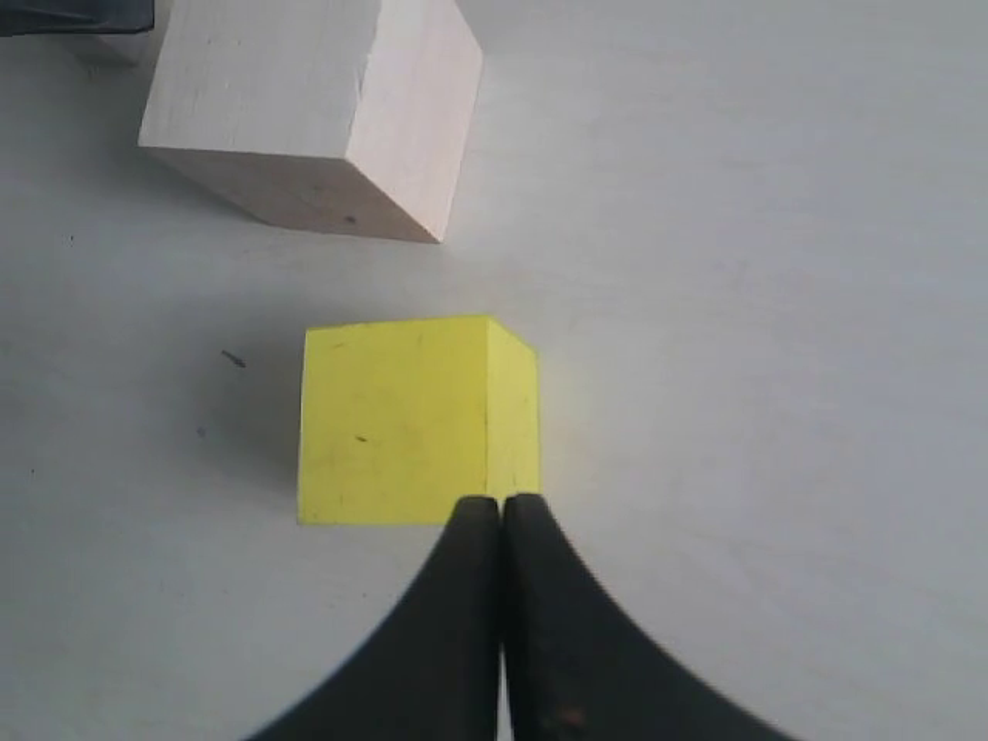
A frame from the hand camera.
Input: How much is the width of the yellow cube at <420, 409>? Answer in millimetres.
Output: About 79 millimetres across.
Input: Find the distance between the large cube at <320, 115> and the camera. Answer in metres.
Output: Maybe 0.227 metres.
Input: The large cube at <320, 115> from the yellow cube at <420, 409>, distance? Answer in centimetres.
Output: Around 9.3 centimetres.
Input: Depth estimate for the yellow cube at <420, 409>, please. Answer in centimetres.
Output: 22.0 centimetres from the camera.
